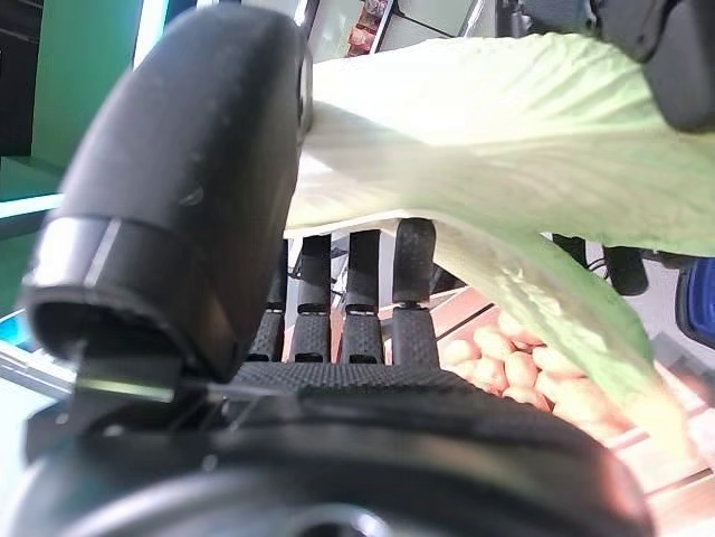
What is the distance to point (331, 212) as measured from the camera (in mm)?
136

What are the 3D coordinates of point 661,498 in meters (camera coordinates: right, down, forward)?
(0.335, 0.227, 0.333)

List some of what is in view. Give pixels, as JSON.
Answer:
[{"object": "cabbage", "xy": [503, 147]}]

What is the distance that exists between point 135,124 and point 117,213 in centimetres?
1.6

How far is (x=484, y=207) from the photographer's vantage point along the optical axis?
12.8 cm

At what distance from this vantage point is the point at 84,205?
4.8cm

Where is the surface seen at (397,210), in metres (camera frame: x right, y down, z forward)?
(0.027, -0.024, 0.134)

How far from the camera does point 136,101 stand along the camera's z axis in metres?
0.056

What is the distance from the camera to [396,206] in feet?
0.439

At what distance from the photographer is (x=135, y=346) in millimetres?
52

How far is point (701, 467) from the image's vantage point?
0.311m

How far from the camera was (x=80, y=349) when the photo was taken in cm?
5.2

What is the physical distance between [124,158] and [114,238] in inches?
0.53

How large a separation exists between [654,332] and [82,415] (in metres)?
1.134
